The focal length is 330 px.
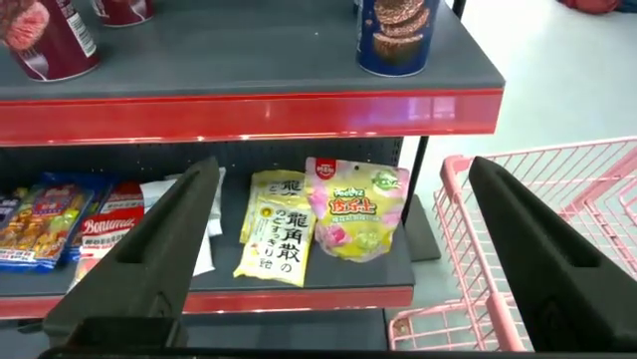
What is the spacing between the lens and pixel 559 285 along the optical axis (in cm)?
7.8

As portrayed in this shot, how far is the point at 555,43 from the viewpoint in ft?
6.714

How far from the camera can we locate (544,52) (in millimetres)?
1992

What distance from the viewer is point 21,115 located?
0.953 ft

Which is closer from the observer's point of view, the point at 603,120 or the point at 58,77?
the point at 58,77

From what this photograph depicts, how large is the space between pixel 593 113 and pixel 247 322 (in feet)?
6.286

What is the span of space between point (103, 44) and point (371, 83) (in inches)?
11.79

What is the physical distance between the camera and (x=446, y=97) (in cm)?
28.4

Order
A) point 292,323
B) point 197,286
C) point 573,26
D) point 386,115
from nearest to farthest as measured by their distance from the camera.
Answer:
1. point 386,115
2. point 197,286
3. point 292,323
4. point 573,26

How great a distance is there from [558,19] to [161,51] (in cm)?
278.8

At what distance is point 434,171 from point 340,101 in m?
1.259

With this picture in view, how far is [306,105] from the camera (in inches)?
11.29

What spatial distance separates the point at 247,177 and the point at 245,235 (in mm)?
168

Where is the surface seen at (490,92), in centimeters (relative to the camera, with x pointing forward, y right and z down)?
(28.4, 15.2, -7.9)

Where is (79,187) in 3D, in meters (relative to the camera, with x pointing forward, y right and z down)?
(0.726, -0.523, 0.011)

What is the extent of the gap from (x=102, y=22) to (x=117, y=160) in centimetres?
44.0

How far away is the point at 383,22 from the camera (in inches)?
10.21

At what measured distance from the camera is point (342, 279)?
0.607 m

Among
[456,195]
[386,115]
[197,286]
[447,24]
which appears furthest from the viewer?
[197,286]

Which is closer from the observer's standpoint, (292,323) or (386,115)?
(386,115)

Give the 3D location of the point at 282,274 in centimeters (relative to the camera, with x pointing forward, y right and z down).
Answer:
(59.7, -6.1, 16.7)

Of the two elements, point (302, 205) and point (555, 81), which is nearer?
point (302, 205)

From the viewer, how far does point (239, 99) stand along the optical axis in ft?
0.936
